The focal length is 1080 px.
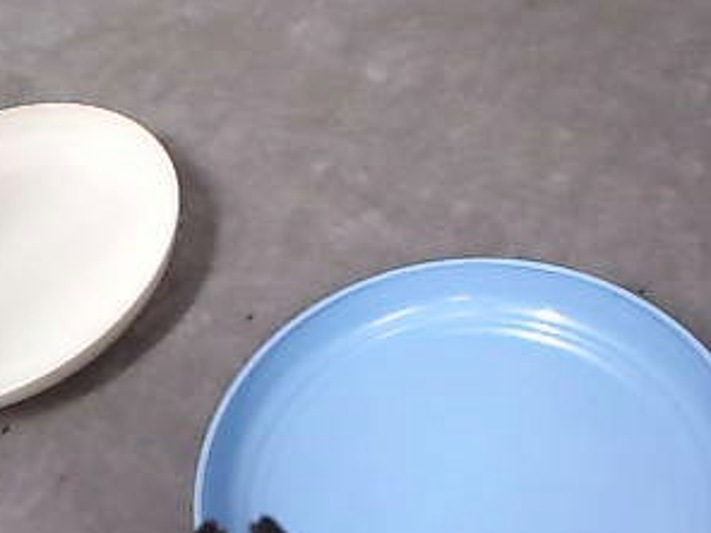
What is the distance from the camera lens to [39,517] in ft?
1.440

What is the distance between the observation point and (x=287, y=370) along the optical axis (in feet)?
1.460

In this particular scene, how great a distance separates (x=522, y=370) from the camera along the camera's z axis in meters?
0.438

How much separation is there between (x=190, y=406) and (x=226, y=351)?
0.031m

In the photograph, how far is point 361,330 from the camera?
456 mm

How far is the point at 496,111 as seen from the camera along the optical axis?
0.548 meters

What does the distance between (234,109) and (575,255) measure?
0.682ft

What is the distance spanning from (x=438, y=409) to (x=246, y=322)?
10.3cm

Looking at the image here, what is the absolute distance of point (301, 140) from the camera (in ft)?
1.839

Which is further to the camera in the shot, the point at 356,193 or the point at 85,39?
the point at 85,39

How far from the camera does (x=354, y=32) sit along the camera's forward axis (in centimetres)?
60.9

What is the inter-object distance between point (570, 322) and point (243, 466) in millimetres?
141

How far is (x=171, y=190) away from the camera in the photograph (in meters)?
0.514

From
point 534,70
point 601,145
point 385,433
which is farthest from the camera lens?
point 534,70

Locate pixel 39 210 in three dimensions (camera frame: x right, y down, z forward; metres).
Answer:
(-0.166, -0.030, 0.558)

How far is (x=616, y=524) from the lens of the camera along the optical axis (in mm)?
394

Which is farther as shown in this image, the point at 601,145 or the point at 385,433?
the point at 601,145

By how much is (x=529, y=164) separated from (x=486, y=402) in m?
0.138

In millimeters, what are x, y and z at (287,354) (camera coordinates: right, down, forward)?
(-28, 36, 446)

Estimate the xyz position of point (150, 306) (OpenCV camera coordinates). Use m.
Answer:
(-0.097, 0.019, 0.504)

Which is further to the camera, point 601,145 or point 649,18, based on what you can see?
point 649,18

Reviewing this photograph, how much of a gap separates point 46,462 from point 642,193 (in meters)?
0.287

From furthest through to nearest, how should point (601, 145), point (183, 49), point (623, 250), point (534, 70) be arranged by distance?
point (183, 49), point (534, 70), point (601, 145), point (623, 250)
